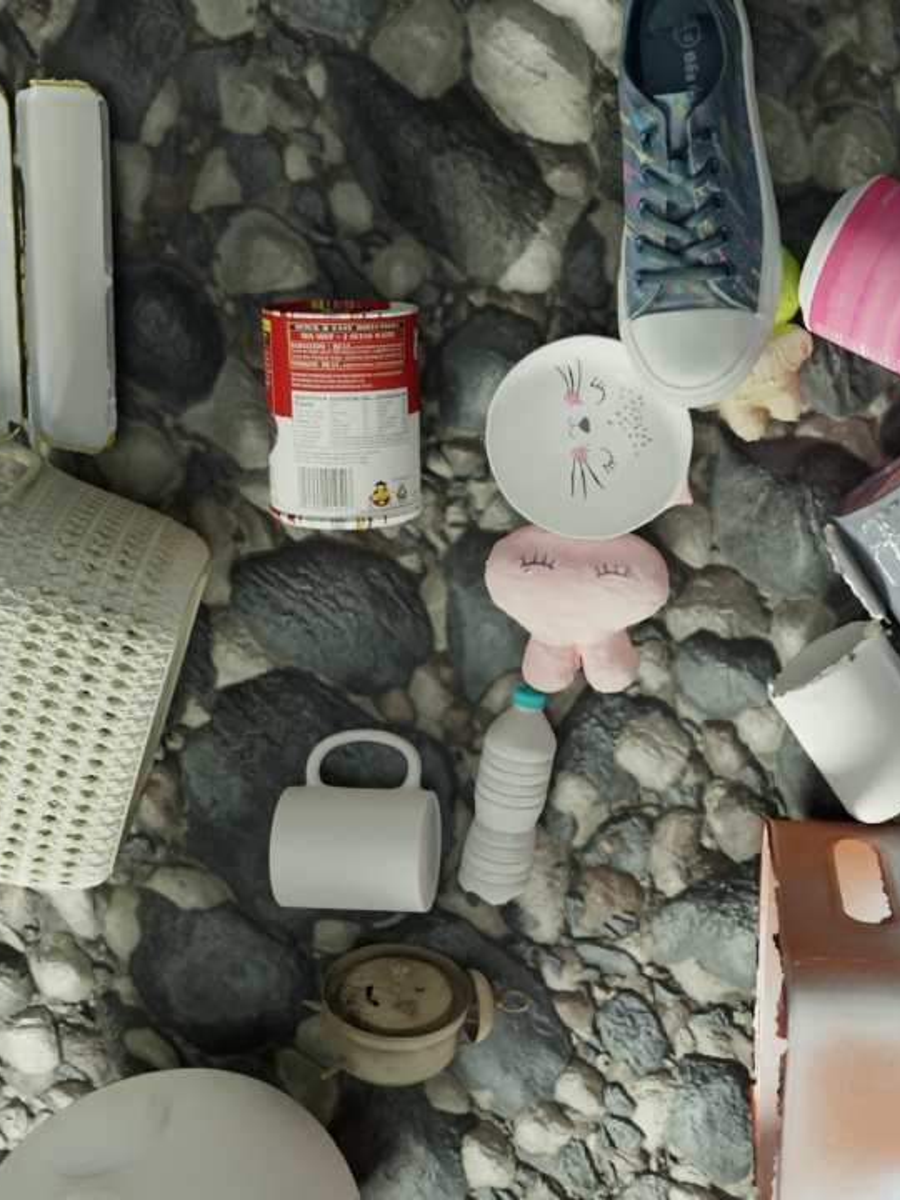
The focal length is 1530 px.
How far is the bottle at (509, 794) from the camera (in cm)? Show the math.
Endpoints: (532, 688), (487, 902)
True span ≈ 13.4 cm
Apparent span = √((532 - 487)² + (902 - 688)²) = 219 px
Depth = focal length · true span / apparent span = 1530 · 13.4 / 219 = 93.6 cm
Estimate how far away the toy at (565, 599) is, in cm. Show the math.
Endpoints: (484, 583), (670, 583)
True span ≈ 10.9 cm
Apparent span = 670 - 484 = 186 px
Depth = focal length · true span / apparent span = 1530 · 10.9 / 186 = 89.7 cm
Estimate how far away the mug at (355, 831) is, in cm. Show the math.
Endpoints: (355, 729), (355, 911)
True span ≈ 11.3 cm
Apparent span = 911 - 729 = 182 px
Depth = focal length · true span / apparent span = 1530 · 11.3 / 182 = 95.0 cm
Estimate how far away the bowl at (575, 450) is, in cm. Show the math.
Endpoints: (483, 436), (692, 436)
True span ≈ 11.9 cm
Apparent span = 692 - 483 = 209 px
Depth = focal length · true span / apparent span = 1530 · 11.9 / 209 = 87.1 cm
